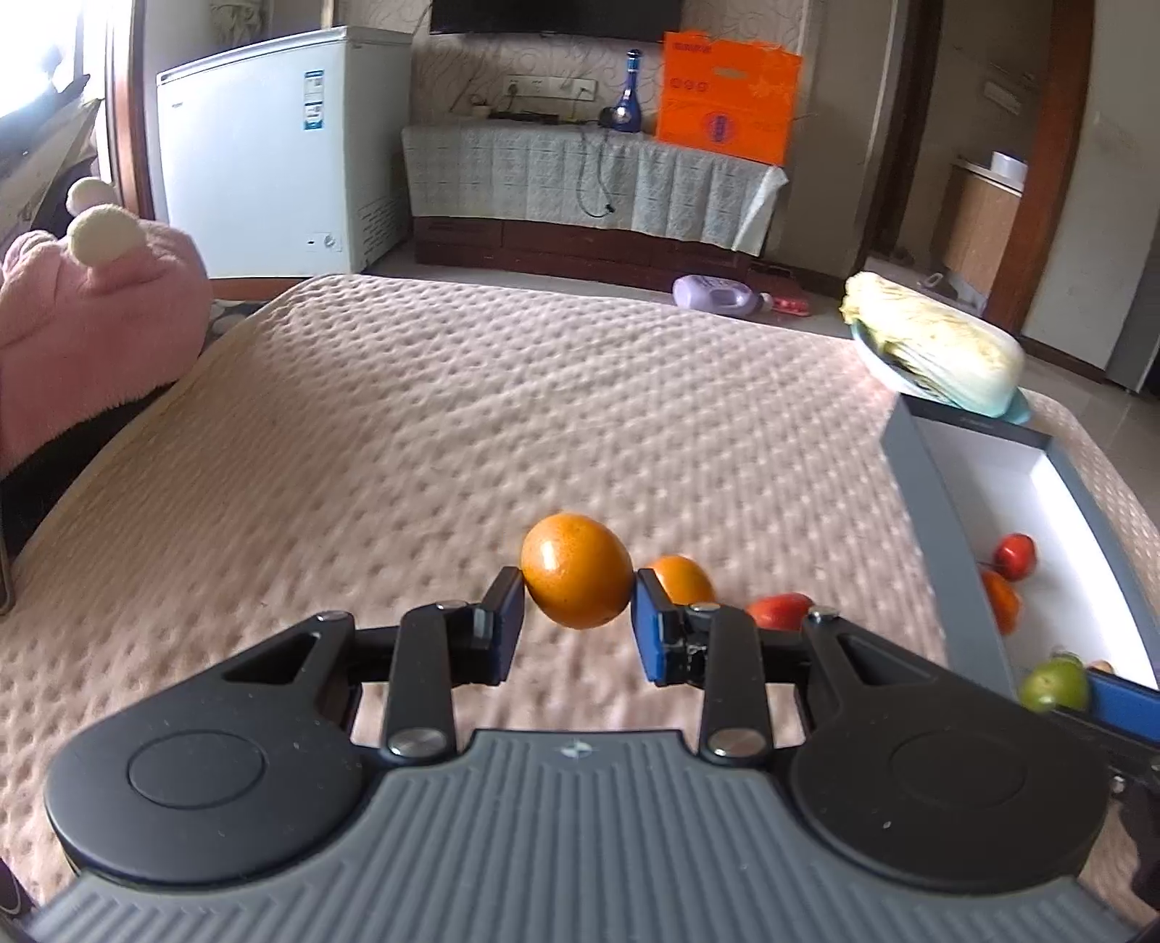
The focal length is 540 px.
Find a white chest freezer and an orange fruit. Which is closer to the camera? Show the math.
White chest freezer: at (280, 136), depth ≈ 130.0 cm
Orange fruit: at (578, 568), depth ≈ 13.8 cm
Comparison: 13.8 < 130.0
Closer to the camera: orange fruit
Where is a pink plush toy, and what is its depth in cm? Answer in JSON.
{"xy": [127, 345], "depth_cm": 26.5}
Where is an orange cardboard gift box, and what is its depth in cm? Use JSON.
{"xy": [726, 96], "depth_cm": 132.3}
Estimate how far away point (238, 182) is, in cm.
139.6
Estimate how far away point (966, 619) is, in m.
0.212
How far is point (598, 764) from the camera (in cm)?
5.8
